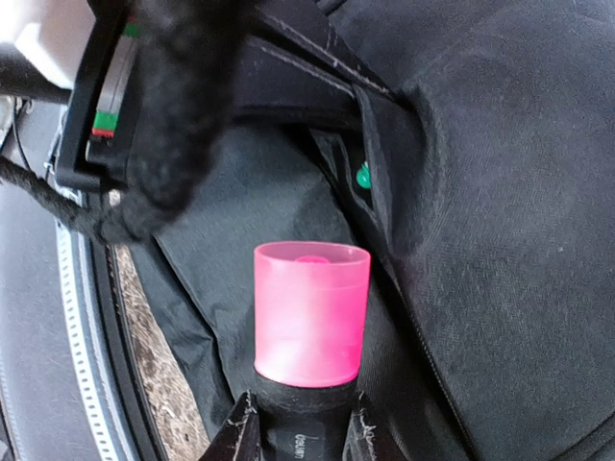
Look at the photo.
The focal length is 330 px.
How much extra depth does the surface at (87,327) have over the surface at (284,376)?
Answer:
About 23.6 cm.
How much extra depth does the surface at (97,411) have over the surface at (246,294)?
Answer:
About 14.6 cm.
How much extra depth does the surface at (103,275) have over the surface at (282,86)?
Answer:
About 22.5 cm.
